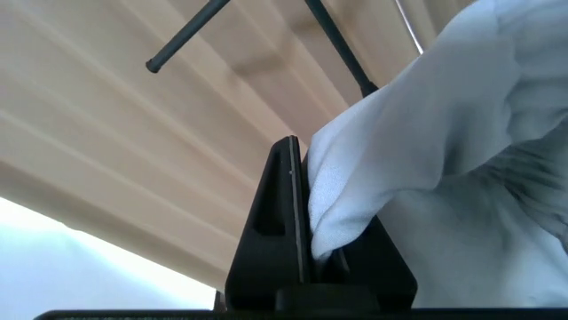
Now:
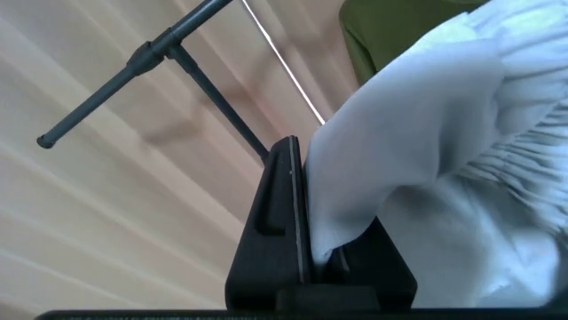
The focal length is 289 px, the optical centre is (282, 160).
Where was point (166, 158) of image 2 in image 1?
[251, 92]
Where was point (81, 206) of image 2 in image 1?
[172, 136]
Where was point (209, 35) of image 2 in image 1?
out of view
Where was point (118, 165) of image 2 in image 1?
[206, 97]
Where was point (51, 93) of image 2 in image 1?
[148, 21]
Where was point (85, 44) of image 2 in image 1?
out of view
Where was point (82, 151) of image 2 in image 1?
[174, 81]
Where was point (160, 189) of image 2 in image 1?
[243, 123]
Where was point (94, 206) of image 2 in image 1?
[183, 136]
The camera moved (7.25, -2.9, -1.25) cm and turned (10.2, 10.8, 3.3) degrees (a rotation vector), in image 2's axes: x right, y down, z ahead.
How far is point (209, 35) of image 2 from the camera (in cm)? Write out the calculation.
Same point in image 1: out of view, so can't triangulate
Estimated depth: about 58.8 cm
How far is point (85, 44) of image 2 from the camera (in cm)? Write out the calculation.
Same point in image 1: out of view, so can't triangulate
Estimated depth: about 55.4 cm
